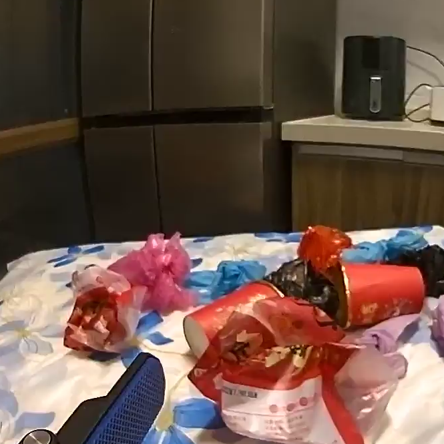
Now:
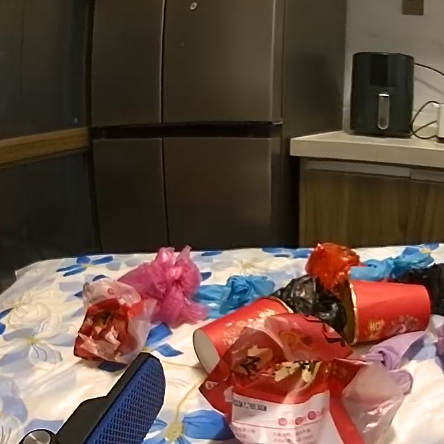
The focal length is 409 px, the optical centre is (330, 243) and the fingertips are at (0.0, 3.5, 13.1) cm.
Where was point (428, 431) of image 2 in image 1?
[424, 416]
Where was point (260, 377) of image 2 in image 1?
[250, 363]
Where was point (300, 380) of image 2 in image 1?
[291, 366]
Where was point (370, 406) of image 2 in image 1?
[364, 392]
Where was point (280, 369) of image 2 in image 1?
[270, 354]
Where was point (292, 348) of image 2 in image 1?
[283, 332]
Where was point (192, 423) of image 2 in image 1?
[183, 412]
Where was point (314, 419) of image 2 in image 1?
[306, 405]
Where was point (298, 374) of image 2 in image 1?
[289, 360]
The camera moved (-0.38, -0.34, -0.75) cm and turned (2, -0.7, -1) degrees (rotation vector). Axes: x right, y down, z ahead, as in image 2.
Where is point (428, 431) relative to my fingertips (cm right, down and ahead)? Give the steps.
Match in image 1: (424, 416)
Lens distortion: too large to triangulate
Depth by eye ≈ 30.7 cm
Right of the camera ≈ 8.2 cm
Down from the camera ≈ 15.6 cm
Offset = (right, down, depth) - fingertips = (8.2, 15.6, 30.7) - (0.0, 3.5, 13.1) = (8.2, 12.1, 17.6) cm
Between the fingers? no
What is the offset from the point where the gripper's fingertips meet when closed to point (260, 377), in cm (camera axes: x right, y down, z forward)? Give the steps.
Match in image 1: (250, 363)
Lens distortion: small
Corrected for the turn = (250, 363) rotated by (-2, 0.7, 1) degrees = (252, 377)
Parallax in x = 252 - 260 = -8 px, too small to triangulate
Depth by eye ≈ 26.0 cm
Right of the camera ≈ -4.7 cm
Down from the camera ≈ 8.9 cm
Offset = (right, down, depth) - fingertips = (-4.7, 8.9, 26.0) - (0.0, 3.5, 13.1) = (-4.7, 5.4, 12.9) cm
Between the fingers? no
